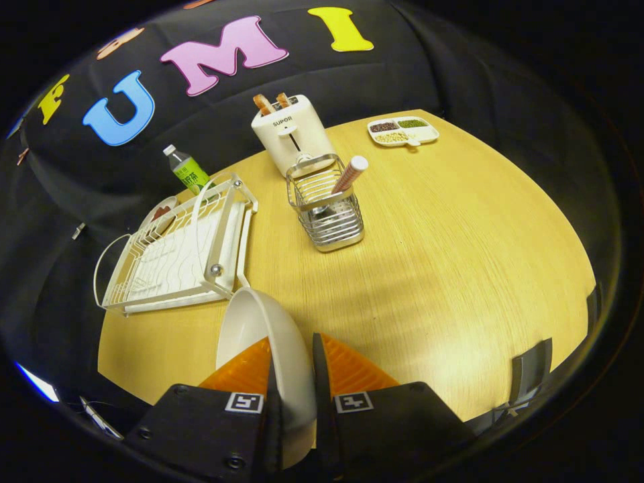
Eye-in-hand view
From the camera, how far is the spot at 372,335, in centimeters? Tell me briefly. Looking through the camera, the spot at 372,335 is about 19.2 cm away.
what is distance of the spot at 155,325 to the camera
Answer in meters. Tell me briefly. The spot at 155,325 sits 0.296 m from the camera.
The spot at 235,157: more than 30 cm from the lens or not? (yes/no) Yes
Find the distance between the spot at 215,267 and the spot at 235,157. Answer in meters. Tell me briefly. From the spot at 215,267 to the spot at 235,157 it is 0.613 m.
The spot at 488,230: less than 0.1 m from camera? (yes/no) No
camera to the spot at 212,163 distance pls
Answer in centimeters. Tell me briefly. The camera sees the spot at 212,163 at a depth of 66.8 cm.
